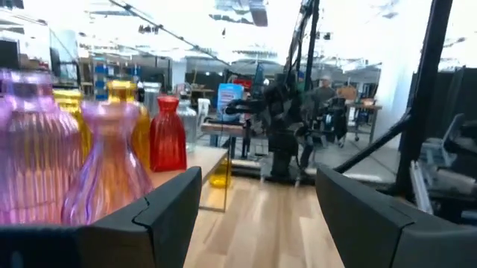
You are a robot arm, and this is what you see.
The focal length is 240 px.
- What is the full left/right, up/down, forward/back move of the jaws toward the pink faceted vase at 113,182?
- About 9.4 centimeters to the left, 2.8 centimeters down and 4.3 centimeters forward.
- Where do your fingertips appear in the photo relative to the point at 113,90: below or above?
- The fingertips appear below the point at 113,90 in the photo.
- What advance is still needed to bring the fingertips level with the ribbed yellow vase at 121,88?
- Around 17.1 centimeters forward.
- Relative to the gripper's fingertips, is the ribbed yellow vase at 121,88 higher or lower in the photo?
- The ribbed yellow vase at 121,88 is higher in the photo.
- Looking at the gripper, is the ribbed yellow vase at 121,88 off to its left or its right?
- The ribbed yellow vase at 121,88? left.
